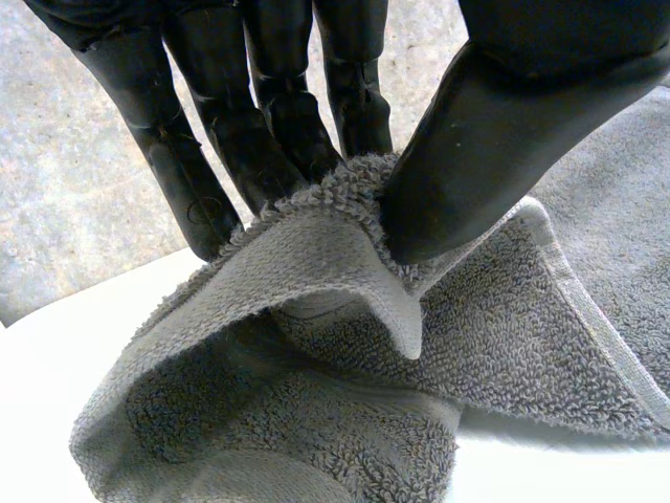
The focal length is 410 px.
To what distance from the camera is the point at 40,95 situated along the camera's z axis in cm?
50.9

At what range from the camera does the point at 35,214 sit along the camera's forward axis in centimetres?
54.0

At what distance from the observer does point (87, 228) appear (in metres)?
0.57

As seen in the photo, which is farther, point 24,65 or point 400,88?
point 400,88

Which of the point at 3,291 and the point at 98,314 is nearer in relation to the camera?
the point at 98,314

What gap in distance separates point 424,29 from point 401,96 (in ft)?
0.36

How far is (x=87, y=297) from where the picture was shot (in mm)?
546

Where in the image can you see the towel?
(315, 315)

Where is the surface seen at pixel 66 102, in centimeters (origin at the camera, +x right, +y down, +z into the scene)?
(-34.4, -19.5, 51.9)

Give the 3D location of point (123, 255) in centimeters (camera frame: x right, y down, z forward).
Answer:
(-30.8, 0.0, 59.1)

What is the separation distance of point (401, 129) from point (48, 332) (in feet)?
1.89

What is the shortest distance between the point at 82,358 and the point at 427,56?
641 mm

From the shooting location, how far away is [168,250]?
2.002ft

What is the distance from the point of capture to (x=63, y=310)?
52.5cm

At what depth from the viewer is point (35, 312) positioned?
1.824 ft

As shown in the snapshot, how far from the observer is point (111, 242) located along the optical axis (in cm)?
58.1

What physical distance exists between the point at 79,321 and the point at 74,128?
0.25 m

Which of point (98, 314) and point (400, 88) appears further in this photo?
point (400, 88)
